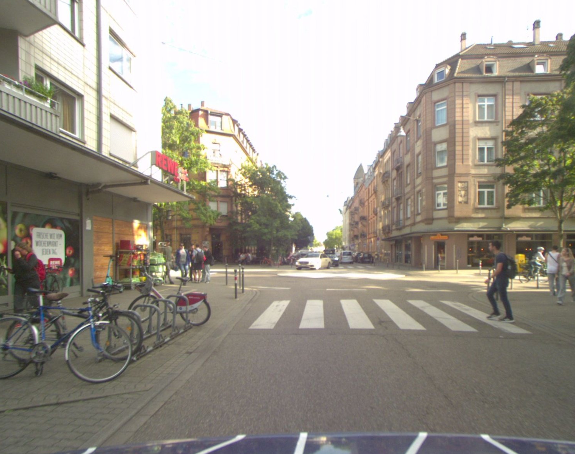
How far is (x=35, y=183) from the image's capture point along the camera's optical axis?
9290 mm

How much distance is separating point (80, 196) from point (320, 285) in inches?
372

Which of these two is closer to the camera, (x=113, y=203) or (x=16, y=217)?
(x=16, y=217)

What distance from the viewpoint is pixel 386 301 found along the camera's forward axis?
10580 mm

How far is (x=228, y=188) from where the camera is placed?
41477mm

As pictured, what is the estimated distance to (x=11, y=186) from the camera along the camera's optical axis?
8580 mm

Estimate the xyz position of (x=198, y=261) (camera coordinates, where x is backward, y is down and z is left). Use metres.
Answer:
(-15.84, 1.59, 3.88)

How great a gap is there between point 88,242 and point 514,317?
11.6m

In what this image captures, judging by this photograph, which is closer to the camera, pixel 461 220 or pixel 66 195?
pixel 66 195

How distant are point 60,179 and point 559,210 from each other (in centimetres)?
2687

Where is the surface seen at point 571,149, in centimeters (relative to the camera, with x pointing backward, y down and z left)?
(-2324, -513, -1915)

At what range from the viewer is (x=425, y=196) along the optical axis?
30.3m

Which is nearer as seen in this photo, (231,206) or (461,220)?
(461,220)

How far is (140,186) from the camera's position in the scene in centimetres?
1105

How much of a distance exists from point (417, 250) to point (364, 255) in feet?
45.6

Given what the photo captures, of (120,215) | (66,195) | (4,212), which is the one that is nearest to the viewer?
(4,212)

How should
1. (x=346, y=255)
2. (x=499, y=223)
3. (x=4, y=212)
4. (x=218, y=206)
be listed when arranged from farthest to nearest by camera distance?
(x=346, y=255), (x=218, y=206), (x=499, y=223), (x=4, y=212)

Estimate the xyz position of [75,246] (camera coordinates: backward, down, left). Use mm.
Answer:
(-10544, 608, 6109)

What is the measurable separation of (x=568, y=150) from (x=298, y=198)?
27.3m

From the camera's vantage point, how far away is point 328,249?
40065 millimetres

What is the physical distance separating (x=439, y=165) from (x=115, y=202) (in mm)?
25753

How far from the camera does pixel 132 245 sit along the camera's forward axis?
41.9ft

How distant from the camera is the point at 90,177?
9793 mm
